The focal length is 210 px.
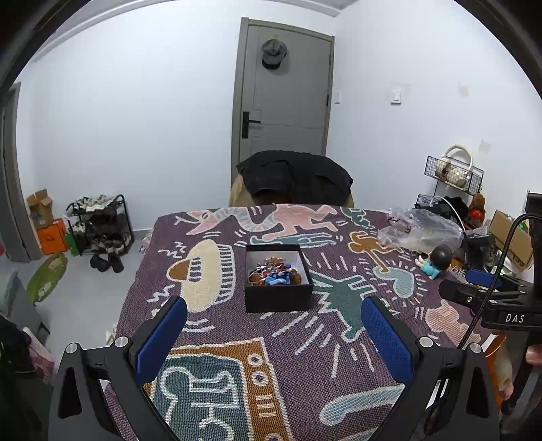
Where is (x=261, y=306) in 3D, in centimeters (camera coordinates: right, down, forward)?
(-1.9, 11.0, 31.4)

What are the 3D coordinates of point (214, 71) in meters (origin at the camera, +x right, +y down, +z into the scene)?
(-0.466, -1.325, 1.241)

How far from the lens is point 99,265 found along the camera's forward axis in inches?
51.08

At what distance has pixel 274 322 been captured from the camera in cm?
30.5

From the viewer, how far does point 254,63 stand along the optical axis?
4.172 feet

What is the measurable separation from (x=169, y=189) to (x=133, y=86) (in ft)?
3.31

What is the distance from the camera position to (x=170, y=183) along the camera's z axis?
5.300ft

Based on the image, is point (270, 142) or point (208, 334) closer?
point (208, 334)

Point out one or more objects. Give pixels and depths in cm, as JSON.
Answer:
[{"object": "bench", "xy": [338, 339], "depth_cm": 27.7}, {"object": "tangled jewelry", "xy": [273, 275], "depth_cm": 33.1}]

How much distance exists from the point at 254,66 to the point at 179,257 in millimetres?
1677

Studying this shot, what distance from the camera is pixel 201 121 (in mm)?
1442

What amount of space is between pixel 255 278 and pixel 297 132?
1.69 meters

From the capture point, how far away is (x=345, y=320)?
1.021 feet

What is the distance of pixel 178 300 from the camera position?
10.0 centimetres

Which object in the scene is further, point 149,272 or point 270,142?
point 270,142

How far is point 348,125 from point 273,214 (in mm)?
1322

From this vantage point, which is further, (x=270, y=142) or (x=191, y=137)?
(x=270, y=142)

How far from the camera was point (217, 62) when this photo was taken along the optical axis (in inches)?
47.49
